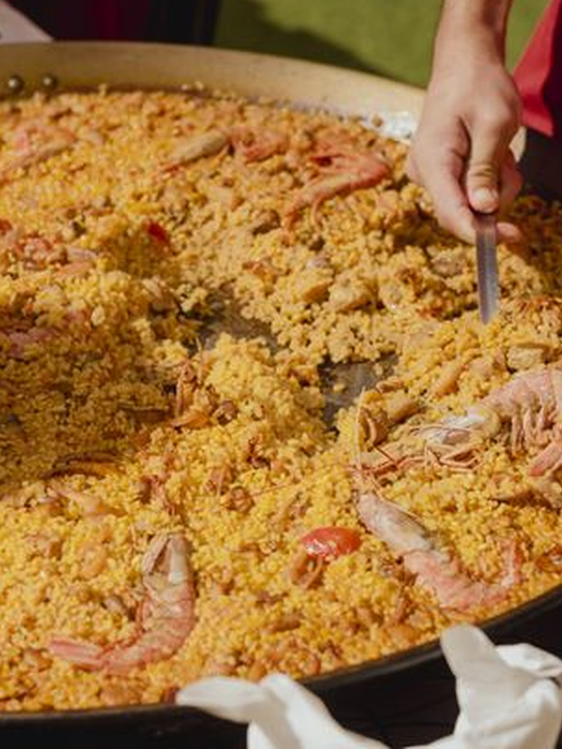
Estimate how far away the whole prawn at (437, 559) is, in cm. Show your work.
Opposite edges: (357, 514), (519, 573)
Physical span ~ 20.2 cm
Span in pixels = sqrt((519 - 357)**2 + (573 - 514)**2) = 172 px
Focal length ~ 1300 px
Distance = focal length * physical span / span in pixels = 1300 * 20.2 / 172 = 152.7 cm
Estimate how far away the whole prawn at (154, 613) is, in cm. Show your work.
Opposite edges: (58, 659), (183, 535)
Physical span ~ 19.6 cm
Span in pixels = sqrt((183 - 58)**2 + (659 - 535)**2) = 176 px
Distance = focal length * physical span / span in pixels = 1300 * 19.6 / 176 = 144.8 cm
